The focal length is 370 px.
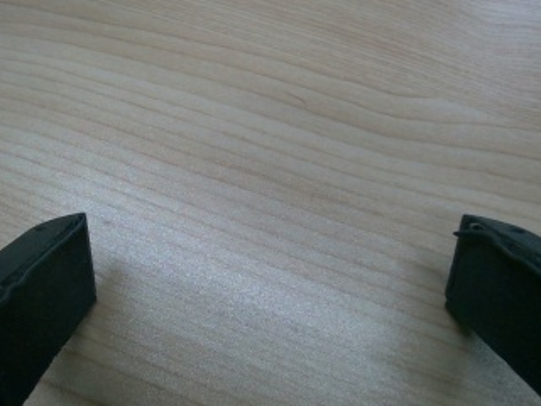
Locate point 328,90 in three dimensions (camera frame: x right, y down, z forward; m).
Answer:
(0.020, -0.039, 0.130)

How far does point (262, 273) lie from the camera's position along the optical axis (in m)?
0.099

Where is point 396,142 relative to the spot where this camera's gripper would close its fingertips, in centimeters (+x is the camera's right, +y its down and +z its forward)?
(4.2, -2.6, 0.8)

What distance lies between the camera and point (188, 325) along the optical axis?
3.58 inches

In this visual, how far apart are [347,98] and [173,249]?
7.7 centimetres

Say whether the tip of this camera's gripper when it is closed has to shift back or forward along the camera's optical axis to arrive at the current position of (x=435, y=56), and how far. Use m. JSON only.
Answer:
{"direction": "forward", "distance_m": 0.028}

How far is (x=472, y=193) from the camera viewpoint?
11.5cm

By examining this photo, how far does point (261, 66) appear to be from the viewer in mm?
133

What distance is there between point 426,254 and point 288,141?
5.2cm

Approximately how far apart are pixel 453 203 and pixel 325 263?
0.043 m

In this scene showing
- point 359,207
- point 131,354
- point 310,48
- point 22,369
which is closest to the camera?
point 22,369

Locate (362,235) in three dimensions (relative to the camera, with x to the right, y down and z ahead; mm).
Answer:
(25, 9, 106)

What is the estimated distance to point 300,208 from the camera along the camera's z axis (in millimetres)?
108

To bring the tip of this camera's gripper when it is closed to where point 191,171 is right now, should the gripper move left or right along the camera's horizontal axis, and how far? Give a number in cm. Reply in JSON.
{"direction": "left", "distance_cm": 2.2}

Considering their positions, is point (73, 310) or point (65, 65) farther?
point (65, 65)

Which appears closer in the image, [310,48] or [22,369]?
[22,369]

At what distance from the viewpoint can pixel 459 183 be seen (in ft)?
0.380

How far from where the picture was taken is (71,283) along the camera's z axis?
7.1 centimetres

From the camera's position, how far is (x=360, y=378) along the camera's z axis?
89 mm

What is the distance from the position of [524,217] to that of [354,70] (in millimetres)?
71

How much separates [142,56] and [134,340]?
0.325 feet

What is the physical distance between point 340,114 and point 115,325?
0.094 metres

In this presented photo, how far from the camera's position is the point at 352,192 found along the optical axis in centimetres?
11.2

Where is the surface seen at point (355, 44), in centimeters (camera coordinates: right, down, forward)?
(3.2, -5.9, 14.1)

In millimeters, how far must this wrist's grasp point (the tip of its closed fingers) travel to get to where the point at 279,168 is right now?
18

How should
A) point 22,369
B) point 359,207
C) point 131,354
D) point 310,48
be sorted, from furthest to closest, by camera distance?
point 310,48 > point 359,207 > point 131,354 > point 22,369

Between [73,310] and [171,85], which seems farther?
[171,85]
